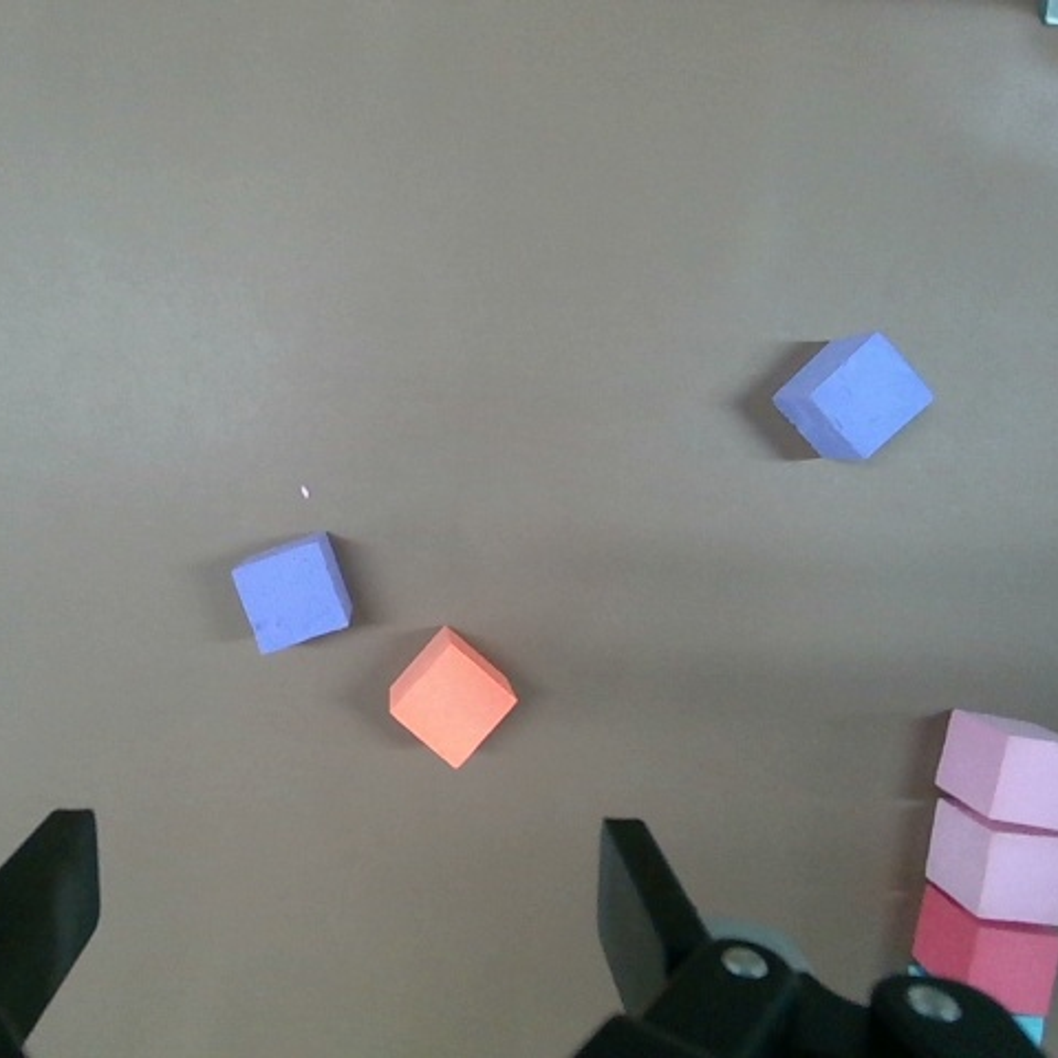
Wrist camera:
The depth of the pink block @ (1010, 871) is 579 mm.
Measured across, the orange cube @ (452, 695) comes to 69 mm.
The camera sees the light blue block @ (854, 395) at a depth of 546 mm.
